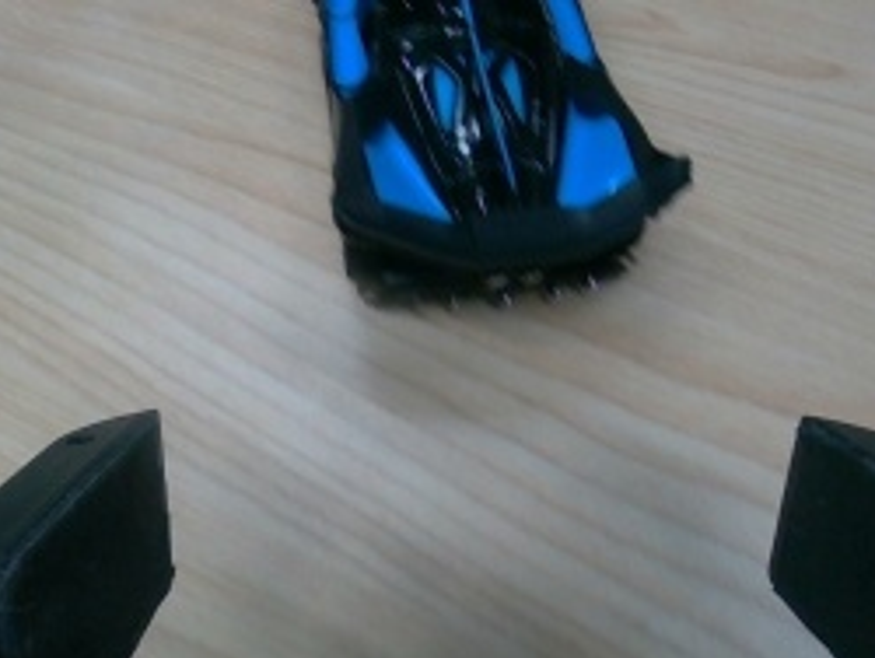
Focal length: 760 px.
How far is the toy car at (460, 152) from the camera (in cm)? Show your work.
Actual size ~ 6.3 cm
Edges: (337, 152), (659, 152)
Apparent size = 659 - 337 = 322 px
Distance from the camera = focal length * actual size / apparent size = 760 * 6.3 / 322 = 14.9 cm
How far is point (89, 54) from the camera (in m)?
0.22
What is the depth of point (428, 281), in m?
0.16
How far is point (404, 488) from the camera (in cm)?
14.9
